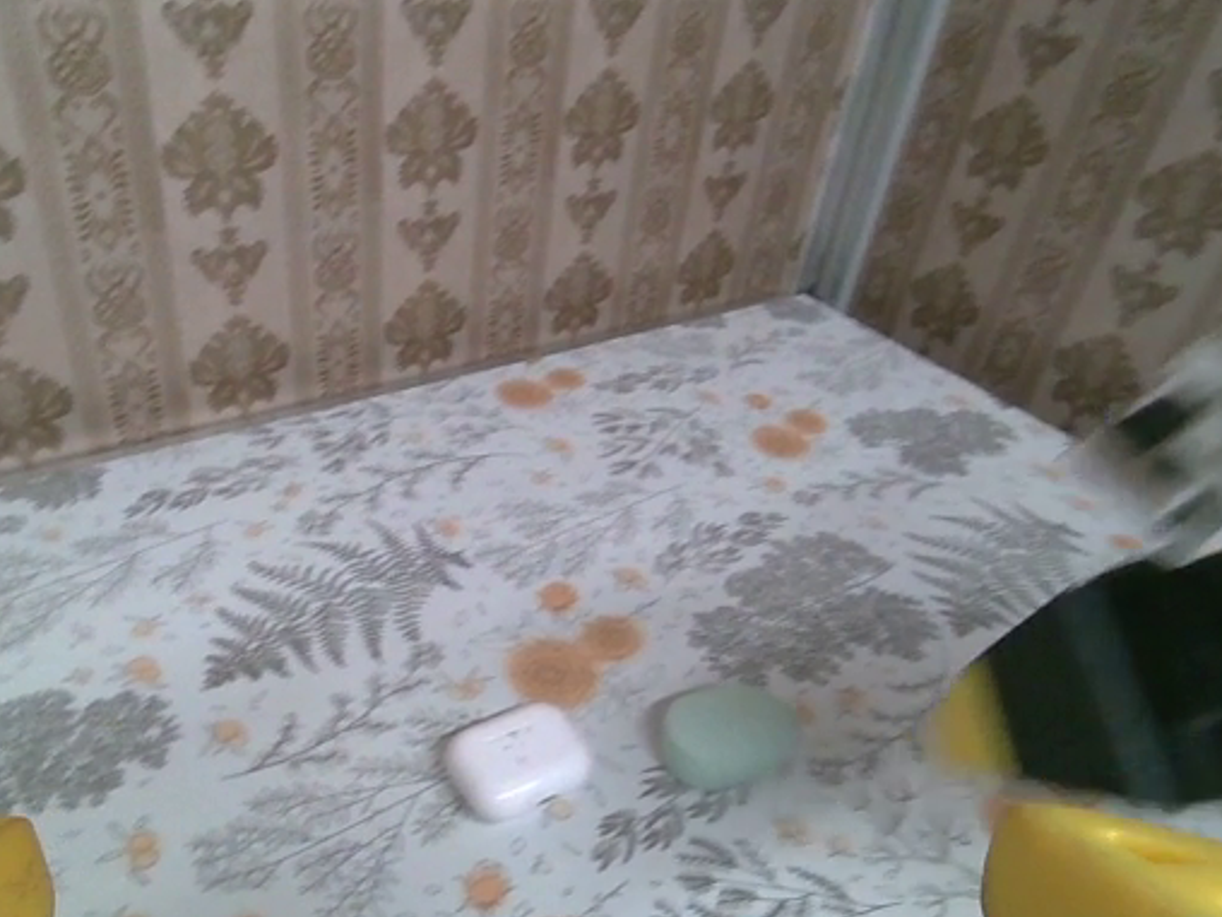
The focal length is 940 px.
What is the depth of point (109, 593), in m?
0.48
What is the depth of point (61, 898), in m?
0.35
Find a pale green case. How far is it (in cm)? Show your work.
Position in the image: (730, 735)
Edge pixels: (712, 683), (738, 786)
Apparent size = √((738 − 712)² + (786 − 683)²) = 106 px
Actual size ≈ 4.7 cm
Distance from the camera = focal length × actual size / apparent size = 940 × 4.7 / 106 = 41.7 cm
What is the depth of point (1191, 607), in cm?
24.2
